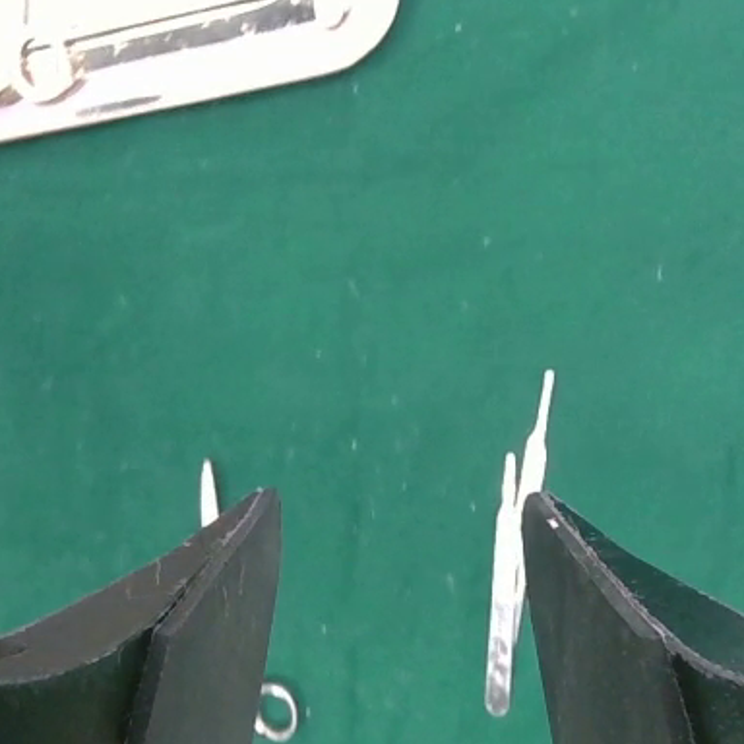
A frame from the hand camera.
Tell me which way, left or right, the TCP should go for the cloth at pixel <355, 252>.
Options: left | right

left

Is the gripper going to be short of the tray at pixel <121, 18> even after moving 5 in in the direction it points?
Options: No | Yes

Yes

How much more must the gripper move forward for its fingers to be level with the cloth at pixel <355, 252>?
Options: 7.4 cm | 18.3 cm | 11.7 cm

18.3 cm

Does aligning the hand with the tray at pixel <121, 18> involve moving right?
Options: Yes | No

No

